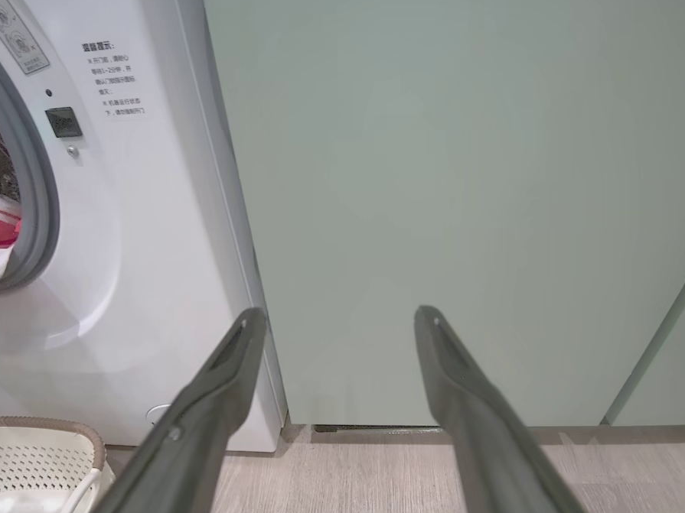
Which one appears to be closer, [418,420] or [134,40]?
[134,40]

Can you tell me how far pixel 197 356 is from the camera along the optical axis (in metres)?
0.421

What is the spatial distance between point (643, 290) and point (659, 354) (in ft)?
0.361

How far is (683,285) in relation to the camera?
0.365m

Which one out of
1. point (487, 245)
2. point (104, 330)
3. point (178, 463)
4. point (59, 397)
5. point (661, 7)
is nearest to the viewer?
point (178, 463)

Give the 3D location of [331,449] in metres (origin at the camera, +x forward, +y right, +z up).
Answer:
(0.569, -0.017, -0.307)

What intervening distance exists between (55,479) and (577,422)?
0.747 m

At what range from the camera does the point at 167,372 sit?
1.446 feet

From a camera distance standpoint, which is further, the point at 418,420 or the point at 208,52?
the point at 418,420

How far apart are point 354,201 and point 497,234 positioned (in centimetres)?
13.2

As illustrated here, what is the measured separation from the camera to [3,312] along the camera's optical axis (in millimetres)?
429

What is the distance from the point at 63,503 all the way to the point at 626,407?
794mm

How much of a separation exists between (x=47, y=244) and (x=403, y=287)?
36.2 centimetres

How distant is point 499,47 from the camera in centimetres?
26.4

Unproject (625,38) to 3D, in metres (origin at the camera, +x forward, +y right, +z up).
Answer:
(0.259, 0.191, 0.147)

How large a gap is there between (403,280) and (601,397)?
1.058 feet

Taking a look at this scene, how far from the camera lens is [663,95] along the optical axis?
10.89 inches

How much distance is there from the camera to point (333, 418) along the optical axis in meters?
0.497

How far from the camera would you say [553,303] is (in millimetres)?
380

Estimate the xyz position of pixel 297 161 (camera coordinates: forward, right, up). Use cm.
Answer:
(31.1, -3.6, 7.6)

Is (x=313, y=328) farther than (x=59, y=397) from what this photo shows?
No

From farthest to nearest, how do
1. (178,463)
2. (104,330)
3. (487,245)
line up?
(104,330) → (487,245) → (178,463)

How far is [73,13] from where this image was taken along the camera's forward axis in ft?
0.813
